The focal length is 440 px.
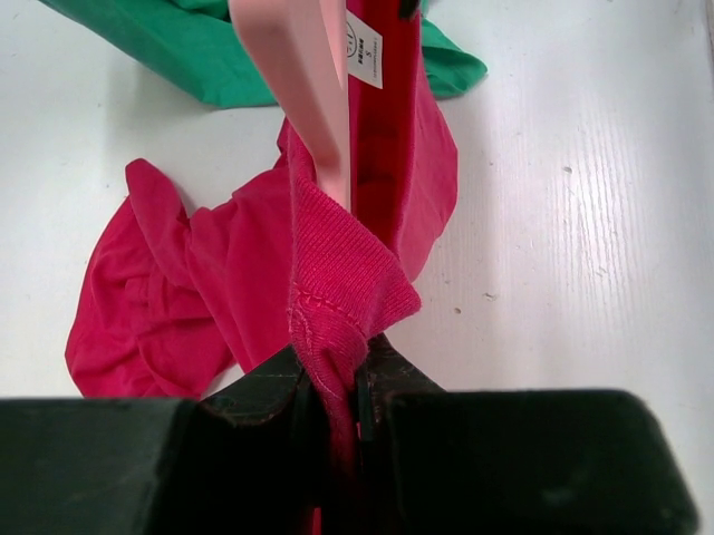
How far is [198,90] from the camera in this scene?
0.392 meters

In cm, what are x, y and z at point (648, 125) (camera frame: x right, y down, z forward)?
(22.7, -11.7, 34.0)

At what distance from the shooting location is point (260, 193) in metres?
0.340

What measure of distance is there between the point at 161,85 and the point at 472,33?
296mm

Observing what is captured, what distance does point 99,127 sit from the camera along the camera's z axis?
42.9 centimetres

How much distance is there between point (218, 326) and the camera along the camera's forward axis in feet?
1.116

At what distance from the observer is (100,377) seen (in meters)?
0.382

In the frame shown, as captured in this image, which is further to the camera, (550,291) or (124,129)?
(124,129)

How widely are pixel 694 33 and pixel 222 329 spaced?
43.8 centimetres

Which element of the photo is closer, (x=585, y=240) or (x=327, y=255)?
(x=327, y=255)

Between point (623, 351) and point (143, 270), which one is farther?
point (143, 270)

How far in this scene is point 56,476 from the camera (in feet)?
0.099

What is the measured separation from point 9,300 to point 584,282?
526 millimetres

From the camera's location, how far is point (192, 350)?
365 mm

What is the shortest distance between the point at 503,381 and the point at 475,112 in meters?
0.222

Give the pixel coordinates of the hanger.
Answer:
[301, 77]

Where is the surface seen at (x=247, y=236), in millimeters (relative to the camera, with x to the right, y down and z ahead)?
(-85, -28, 329)

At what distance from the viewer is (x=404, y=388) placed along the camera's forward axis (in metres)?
0.081
